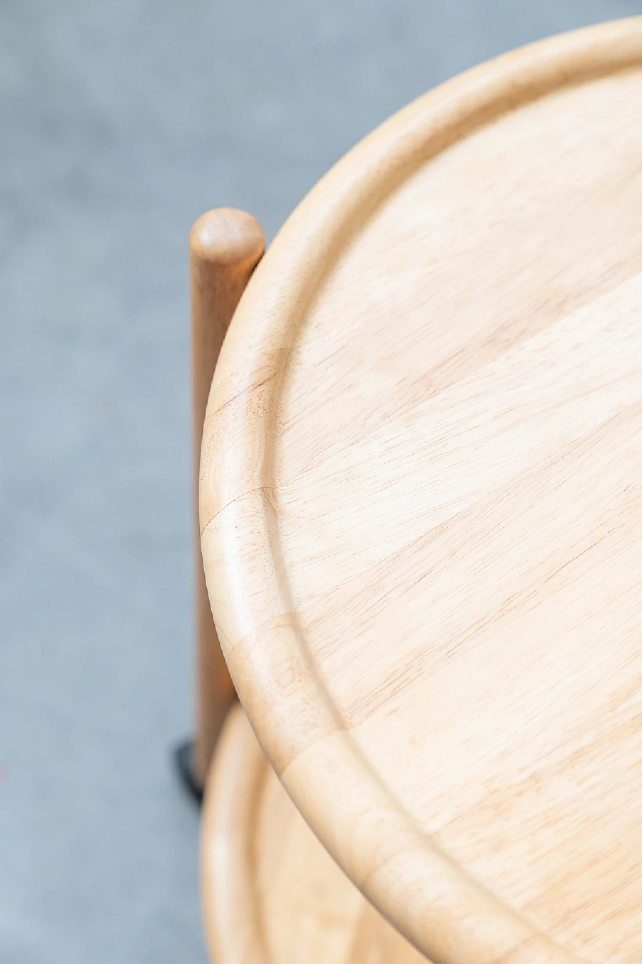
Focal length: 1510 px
Query: will need to grip the rounded post cap @ [227, 237], how wide is it
I need it in centimeters.
Result: 3.4
